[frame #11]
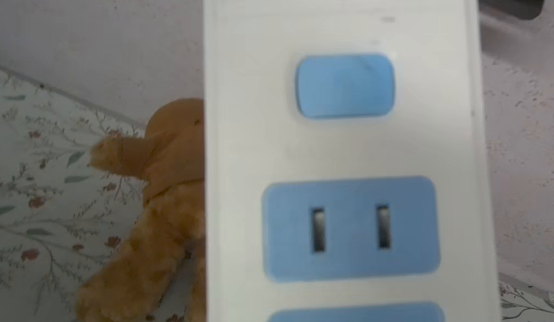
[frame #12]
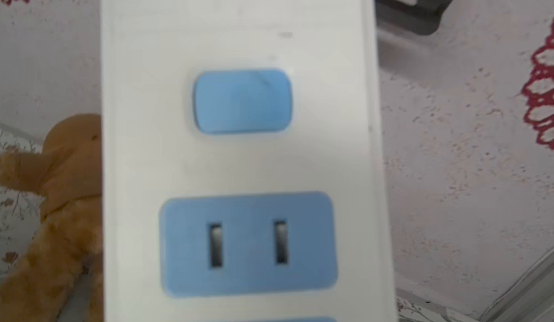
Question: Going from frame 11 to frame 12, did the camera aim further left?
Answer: no

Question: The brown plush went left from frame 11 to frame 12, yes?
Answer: yes

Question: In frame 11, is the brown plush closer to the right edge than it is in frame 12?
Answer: yes

